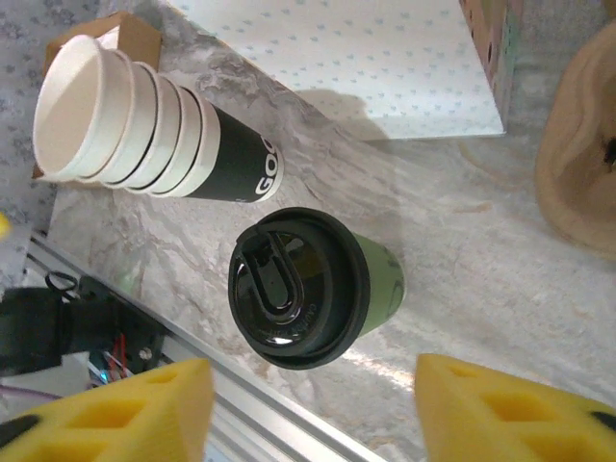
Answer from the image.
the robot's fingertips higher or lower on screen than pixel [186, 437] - Higher.
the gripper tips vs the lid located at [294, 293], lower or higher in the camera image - Lower.
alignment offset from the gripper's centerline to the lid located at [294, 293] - Left 0.008 m; down 0.038 m.
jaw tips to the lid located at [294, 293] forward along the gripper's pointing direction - 0.090 m.
